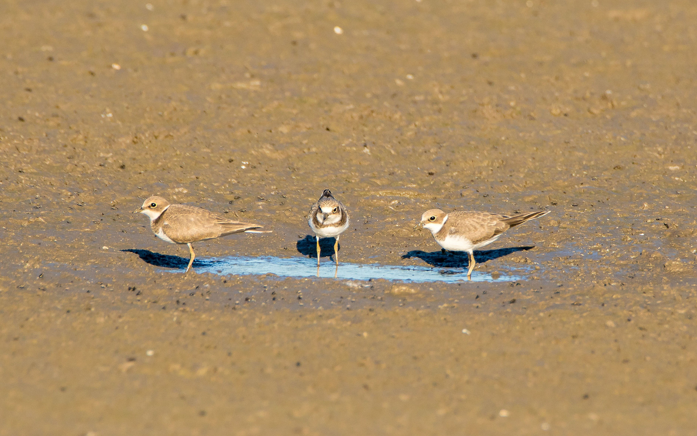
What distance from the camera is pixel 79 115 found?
14.9m

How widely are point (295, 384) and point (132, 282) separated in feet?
11.9

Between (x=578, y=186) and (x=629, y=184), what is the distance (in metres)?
0.90

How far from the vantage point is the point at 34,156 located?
13.7m

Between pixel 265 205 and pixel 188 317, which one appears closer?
pixel 188 317

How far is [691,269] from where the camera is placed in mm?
10176

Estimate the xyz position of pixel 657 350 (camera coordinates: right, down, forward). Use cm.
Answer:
(299, 128, 754)

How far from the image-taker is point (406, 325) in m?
8.21

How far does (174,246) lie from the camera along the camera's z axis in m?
11.6

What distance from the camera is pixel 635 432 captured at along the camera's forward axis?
606 cm

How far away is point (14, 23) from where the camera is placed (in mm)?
17744

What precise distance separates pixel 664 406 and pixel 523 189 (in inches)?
287

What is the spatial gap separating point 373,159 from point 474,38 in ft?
20.1

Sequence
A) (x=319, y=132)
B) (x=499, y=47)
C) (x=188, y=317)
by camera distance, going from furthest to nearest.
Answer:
(x=499, y=47) > (x=319, y=132) > (x=188, y=317)

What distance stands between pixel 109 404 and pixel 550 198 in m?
8.84

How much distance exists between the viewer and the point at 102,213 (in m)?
12.2

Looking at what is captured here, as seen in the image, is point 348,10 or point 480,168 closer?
point 480,168

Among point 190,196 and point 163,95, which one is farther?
point 163,95

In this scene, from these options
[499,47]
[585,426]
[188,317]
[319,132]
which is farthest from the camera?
[499,47]

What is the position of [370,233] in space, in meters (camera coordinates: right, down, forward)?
(0.35, 0.24, 12.03)

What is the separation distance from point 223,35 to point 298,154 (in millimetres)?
5285

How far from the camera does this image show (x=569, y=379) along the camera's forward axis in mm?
6964

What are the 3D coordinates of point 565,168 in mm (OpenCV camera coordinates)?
(3934, -888, 14107)
